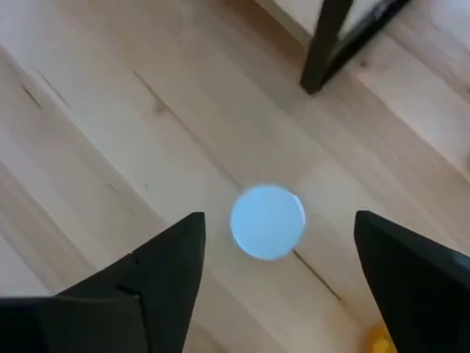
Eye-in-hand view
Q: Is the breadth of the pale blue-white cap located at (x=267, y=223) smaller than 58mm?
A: Yes
